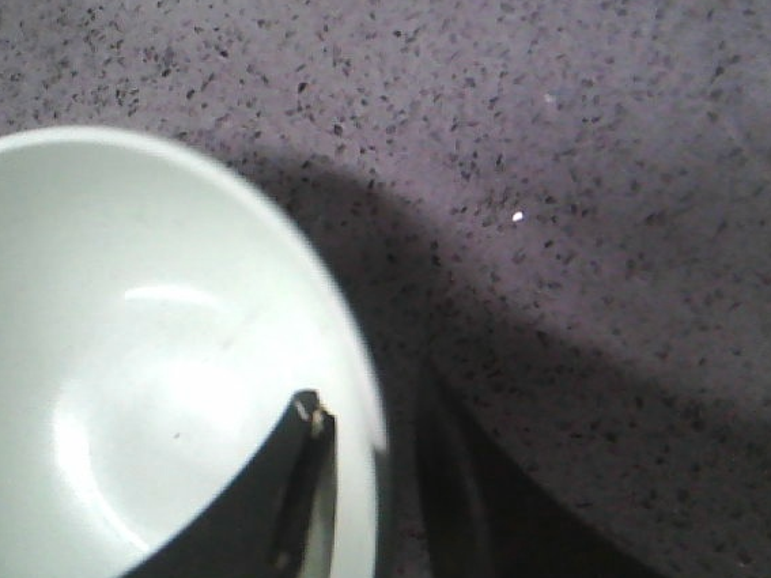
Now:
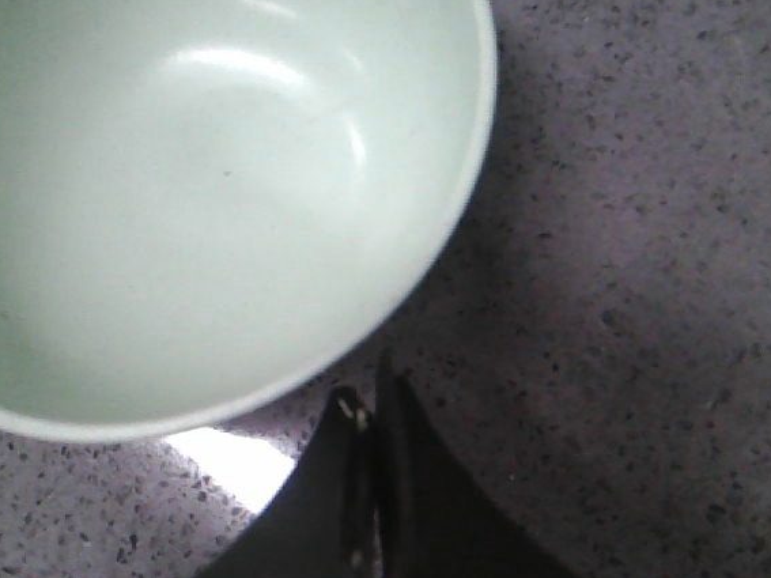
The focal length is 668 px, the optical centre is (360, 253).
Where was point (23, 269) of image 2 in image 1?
out of view
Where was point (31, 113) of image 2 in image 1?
out of view
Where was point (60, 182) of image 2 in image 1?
[14, 510]
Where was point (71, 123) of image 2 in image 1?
[11, 444]
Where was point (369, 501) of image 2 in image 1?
on the gripper
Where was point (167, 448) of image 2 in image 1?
out of view
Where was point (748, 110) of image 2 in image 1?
[714, 305]
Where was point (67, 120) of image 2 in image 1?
[6, 443]
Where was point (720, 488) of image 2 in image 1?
out of view
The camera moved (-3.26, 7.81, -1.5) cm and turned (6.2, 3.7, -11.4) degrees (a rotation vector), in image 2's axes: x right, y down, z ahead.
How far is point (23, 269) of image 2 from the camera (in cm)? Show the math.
Same point in image 1: out of view, so can't triangulate
Depth ~ 15.2 cm
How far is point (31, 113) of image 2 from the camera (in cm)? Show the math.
Same point in image 1: out of view, so can't triangulate
Depth ~ 16.4 cm
